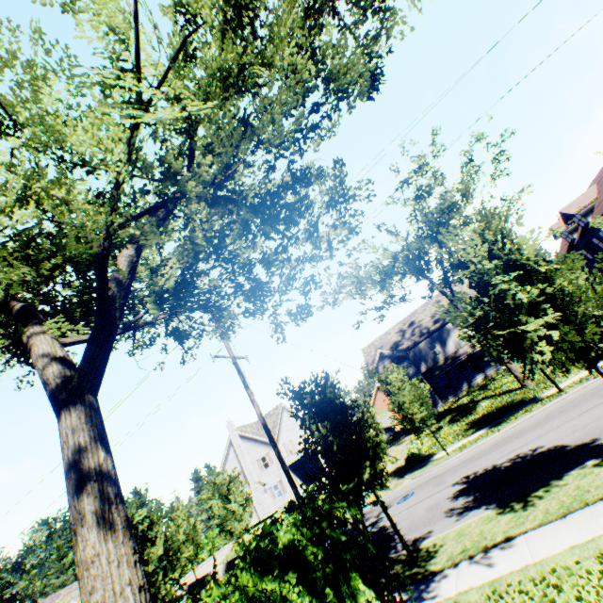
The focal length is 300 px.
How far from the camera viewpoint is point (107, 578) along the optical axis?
262cm

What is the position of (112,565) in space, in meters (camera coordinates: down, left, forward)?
(2.36, 1.68, 2.69)

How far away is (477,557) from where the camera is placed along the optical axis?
725cm

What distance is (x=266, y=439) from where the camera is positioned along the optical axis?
127ft

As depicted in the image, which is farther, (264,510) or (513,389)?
(264,510)

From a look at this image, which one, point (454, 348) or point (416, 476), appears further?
point (454, 348)

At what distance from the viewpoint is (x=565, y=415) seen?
1291 cm

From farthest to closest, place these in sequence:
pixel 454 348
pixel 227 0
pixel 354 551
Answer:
1. pixel 454 348
2. pixel 354 551
3. pixel 227 0

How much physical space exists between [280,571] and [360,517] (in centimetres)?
279

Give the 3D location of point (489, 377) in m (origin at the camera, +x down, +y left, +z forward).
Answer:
(7.99, -19.80, 31.77)

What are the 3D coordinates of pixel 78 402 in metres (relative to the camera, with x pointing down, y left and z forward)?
(1.18, 2.60, 3.52)

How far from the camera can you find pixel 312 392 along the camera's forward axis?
10445mm

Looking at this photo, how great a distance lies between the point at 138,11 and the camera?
3.05m

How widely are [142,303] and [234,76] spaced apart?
856 centimetres

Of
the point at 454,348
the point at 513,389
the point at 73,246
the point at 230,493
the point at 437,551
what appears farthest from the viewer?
the point at 454,348

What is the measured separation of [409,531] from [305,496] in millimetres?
6606

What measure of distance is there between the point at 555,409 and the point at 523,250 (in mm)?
10725

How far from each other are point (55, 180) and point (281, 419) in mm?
43712

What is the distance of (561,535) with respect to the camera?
624 cm

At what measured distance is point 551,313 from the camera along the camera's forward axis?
25.8 ft

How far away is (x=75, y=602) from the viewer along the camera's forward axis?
43094 mm

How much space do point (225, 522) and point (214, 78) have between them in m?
28.4
